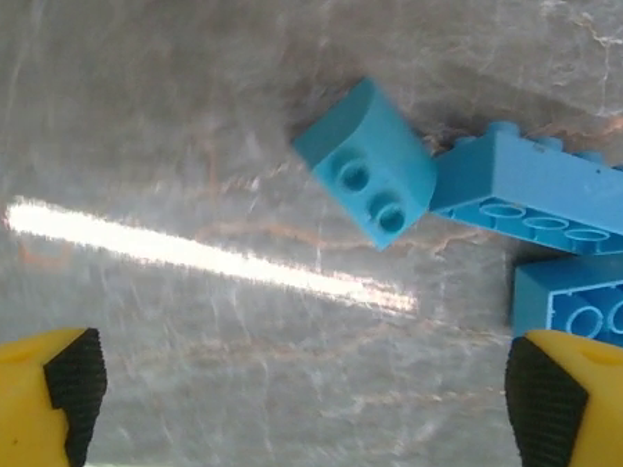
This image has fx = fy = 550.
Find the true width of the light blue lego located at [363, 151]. Somewhere near 1.6 inches.
